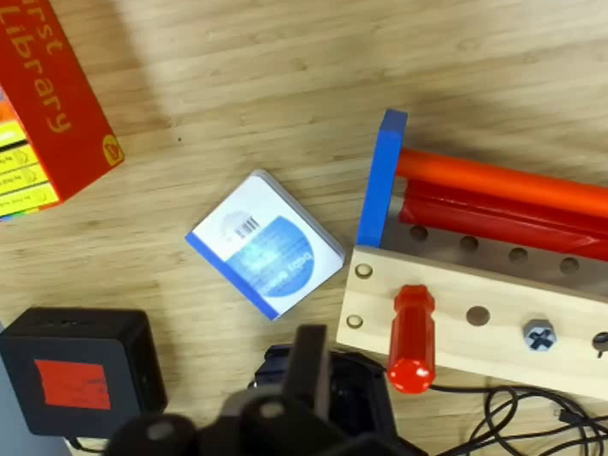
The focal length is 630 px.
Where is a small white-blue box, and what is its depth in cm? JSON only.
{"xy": [259, 239], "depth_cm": 48.9}
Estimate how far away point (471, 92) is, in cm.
44.1
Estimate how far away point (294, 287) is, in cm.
50.5
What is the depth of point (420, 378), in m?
0.32
